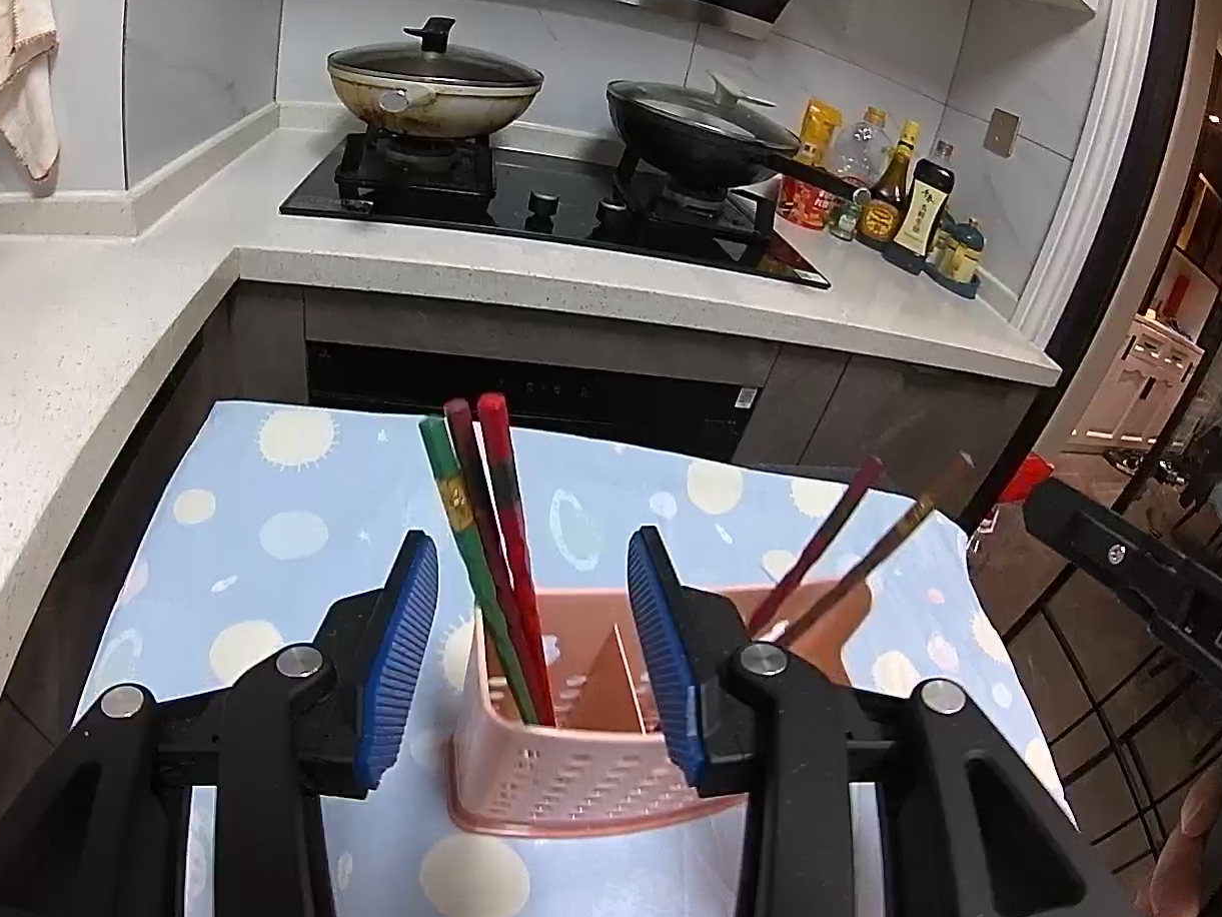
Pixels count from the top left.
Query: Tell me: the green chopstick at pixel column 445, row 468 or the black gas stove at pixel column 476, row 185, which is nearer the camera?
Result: I'd say the green chopstick.
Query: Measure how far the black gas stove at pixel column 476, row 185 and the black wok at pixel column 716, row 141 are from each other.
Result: Around 0.348 m.
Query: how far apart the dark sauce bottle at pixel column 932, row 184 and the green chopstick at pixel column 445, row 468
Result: It comes to 1.143 m.
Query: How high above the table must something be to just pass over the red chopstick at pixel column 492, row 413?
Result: Its top is 0.223 m up.
